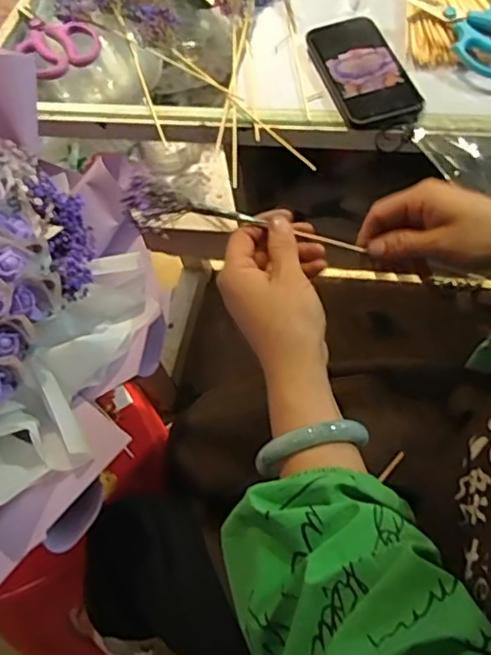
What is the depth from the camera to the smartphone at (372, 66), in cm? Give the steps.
Edges: (332, 23), (393, 126)
True size across the line of sight ≈ 12.4 cm
Apparent size = sqrt((393 - 332)^2 + (126 - 23)^2) = 120 px
Focal length ≈ 600 px
Depth = focal length * true size / apparent size = 600 * 12.4 / 120 = 62.0 cm
